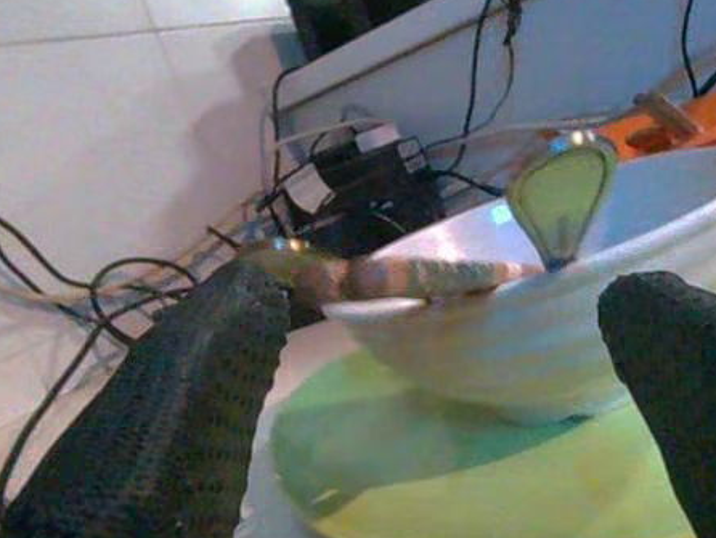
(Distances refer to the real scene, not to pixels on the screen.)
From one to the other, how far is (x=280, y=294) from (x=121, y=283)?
62.5cm

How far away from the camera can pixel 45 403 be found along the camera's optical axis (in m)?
0.503

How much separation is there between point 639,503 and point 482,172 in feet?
1.921

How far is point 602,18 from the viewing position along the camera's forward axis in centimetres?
57.5

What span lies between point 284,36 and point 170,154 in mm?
283

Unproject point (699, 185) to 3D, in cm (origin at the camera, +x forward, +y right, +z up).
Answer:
(23.1, 12.7, 3.1)

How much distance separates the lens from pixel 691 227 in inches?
6.37

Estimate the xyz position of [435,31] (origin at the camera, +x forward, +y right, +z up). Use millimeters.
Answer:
(687, 84, 258)

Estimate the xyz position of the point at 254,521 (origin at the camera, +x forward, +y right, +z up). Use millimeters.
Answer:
(254, -40, -97)

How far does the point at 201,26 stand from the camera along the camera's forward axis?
827 millimetres

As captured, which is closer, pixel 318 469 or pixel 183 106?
pixel 318 469

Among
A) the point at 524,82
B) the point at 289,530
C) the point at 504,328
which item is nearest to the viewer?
the point at 504,328

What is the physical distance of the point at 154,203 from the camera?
74.1 centimetres

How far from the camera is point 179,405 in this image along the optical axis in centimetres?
6.9

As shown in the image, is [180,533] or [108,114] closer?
[180,533]

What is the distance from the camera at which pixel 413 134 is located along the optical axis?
0.778 m

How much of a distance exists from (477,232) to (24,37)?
1.892 ft

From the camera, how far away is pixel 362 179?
2.281 feet

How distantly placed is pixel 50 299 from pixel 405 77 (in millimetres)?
447

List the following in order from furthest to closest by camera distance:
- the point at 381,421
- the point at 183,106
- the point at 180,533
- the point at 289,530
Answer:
the point at 183,106 > the point at 381,421 > the point at 289,530 > the point at 180,533

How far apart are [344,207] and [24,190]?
0.308 m

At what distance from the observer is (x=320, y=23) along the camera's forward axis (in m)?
0.852

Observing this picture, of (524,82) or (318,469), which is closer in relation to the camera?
(318,469)
